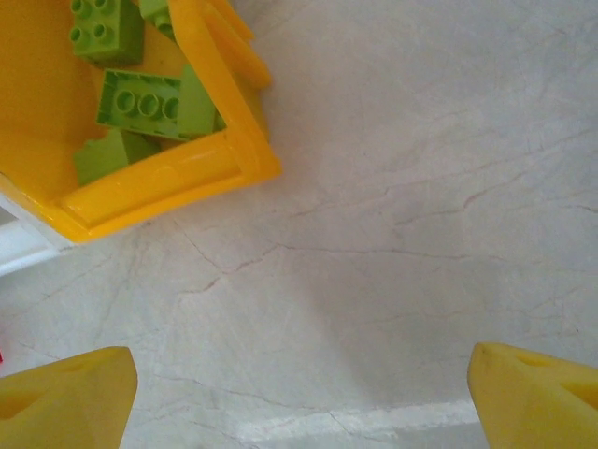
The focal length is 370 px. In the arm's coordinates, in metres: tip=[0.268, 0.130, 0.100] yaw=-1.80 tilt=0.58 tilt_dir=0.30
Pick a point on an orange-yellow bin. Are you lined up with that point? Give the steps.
Orange-yellow bin: at (50, 89)
Going straight down, the gripper lands at: (357, 304)
Error right in the picture ≈ -0.153 m
Error up in the picture ≈ 0.112 m
Picture right, in the arm's axes = (cos(yaw), sin(yaw)) = (cos(-1.80), sin(-1.80)) = (-0.227, -0.974)
Picture up, in the arm's axes = (-sin(yaw), cos(yaw)) = (0.974, -0.227)
Move = error right * picture right + error up * picture up = -0.153 * (-0.227, -0.974) + 0.112 * (0.974, -0.227) = (0.144, 0.124) m
New position = tip + move = (0.268, 0.130) + (0.144, 0.124) = (0.412, 0.254) m
Length of the move = sqrt(0.144^2 + 0.124^2) = 0.190 m
Lined up (within 0.02 m)? 0.190 >= 0.02, so no
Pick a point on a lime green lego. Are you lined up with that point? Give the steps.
Lime green lego: at (106, 33)
Going straight down, the gripper lands at: (357, 304)
Error right in the picture ≈ -0.123 m
Error up in the picture ≈ 0.141 m
Picture right, in the arm's axes = (cos(yaw), sin(yaw)) = (cos(-1.80), sin(-1.80)) = (-0.227, -0.974)
Picture up, in the arm's axes = (-sin(yaw), cos(yaw)) = (0.974, -0.227)
Move = error right * picture right + error up * picture up = -0.123 * (-0.227, -0.974) + 0.141 * (0.974, -0.227) = (0.165, 0.088) m
New position = tip + move = (0.268, 0.130) + (0.165, 0.088) = (0.433, 0.218) m
Length of the move = sqrt(0.165^2 + 0.088^2) = 0.187 m
Lined up (within 0.02 m)? 0.187 >= 0.02, so no
